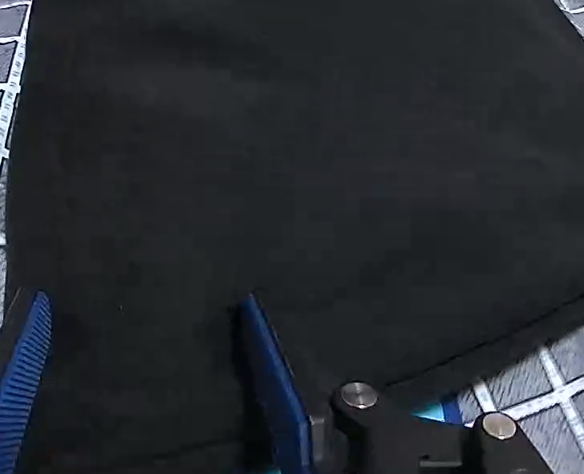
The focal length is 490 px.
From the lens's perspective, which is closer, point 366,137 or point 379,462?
point 379,462

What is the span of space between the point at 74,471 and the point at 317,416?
52 mm

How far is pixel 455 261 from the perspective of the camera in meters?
0.156

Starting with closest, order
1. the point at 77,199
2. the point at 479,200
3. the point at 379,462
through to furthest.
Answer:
the point at 379,462 → the point at 77,199 → the point at 479,200

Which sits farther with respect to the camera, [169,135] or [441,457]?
[169,135]

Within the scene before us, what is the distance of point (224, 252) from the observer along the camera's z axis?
135 millimetres

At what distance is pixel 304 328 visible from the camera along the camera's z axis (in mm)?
130

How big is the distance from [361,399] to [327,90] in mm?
129

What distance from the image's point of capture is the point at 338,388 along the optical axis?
0.089m

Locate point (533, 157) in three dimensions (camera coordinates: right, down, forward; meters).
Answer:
(0.108, -0.030, 0.197)

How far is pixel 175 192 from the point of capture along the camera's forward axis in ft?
0.460

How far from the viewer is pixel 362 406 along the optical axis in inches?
3.30

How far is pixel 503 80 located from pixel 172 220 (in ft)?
0.580

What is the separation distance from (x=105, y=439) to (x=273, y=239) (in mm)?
72

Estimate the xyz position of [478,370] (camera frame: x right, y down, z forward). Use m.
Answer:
(0.060, 0.041, 0.142)

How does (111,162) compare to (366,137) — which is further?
(366,137)

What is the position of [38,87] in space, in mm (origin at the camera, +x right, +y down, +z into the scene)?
(-89, -53, 153)

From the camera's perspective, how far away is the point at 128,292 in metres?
0.119

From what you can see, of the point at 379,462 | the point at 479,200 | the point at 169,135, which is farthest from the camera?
the point at 479,200

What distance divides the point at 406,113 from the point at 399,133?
0.013m

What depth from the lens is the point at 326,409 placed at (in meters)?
0.084

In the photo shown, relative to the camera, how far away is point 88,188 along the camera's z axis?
133mm
